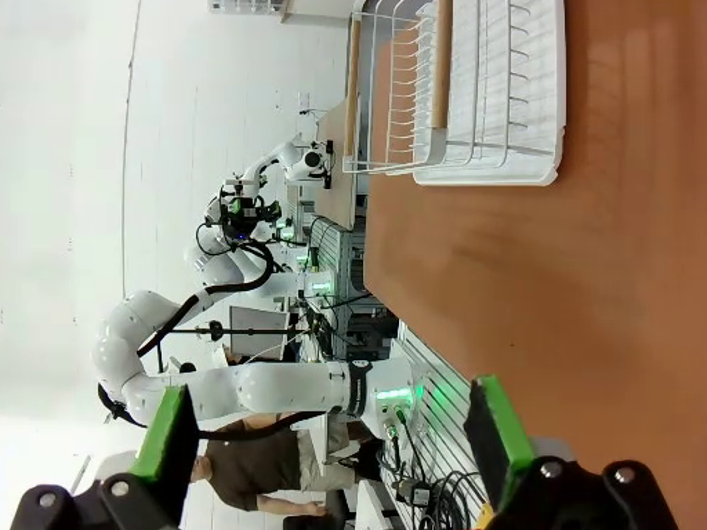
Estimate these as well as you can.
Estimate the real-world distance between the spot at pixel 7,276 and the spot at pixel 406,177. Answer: 5.851 metres.
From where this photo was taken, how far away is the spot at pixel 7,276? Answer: 4.987 metres.
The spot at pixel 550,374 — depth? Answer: 0.485 metres.
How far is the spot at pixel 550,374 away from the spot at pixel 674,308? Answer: 0.182 metres.
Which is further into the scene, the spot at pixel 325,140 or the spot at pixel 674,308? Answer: The spot at pixel 325,140.
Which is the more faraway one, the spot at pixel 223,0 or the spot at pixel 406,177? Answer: The spot at pixel 223,0.
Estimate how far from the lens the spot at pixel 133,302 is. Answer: 1.116 metres.
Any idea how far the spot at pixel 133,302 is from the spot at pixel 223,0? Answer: 5.244 metres.
